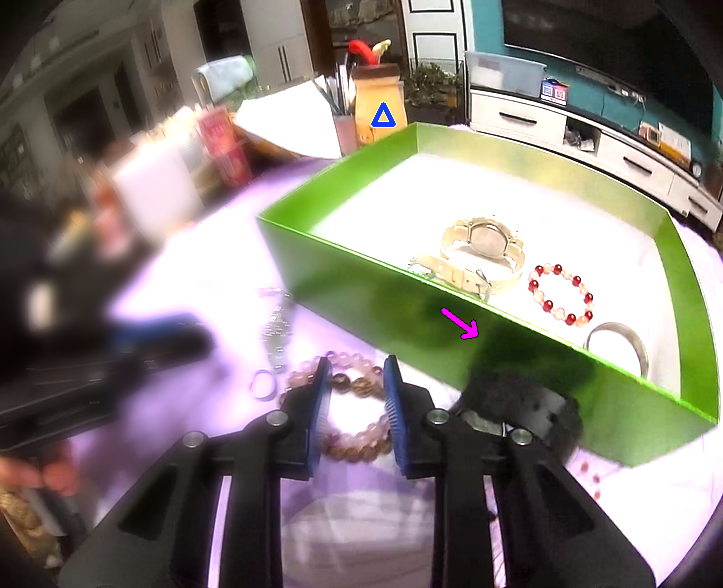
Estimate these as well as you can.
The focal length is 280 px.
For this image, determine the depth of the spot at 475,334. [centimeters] 10.1 cm
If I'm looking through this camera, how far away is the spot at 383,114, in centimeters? 29.7 cm
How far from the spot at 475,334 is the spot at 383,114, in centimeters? 31.2 cm
